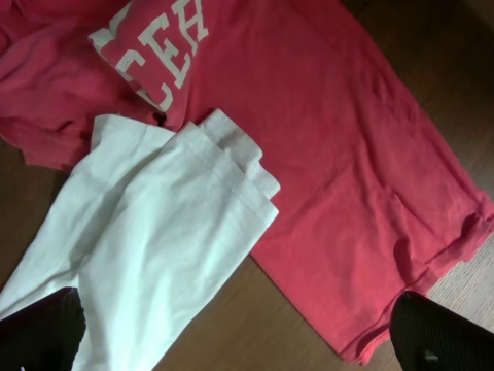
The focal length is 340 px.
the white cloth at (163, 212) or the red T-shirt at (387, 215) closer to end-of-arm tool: The white cloth
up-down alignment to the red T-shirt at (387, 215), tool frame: 0.104 m down
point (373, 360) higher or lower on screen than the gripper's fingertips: Lower
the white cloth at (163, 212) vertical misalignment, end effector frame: 0.078 m down
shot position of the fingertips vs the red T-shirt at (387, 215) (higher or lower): Lower
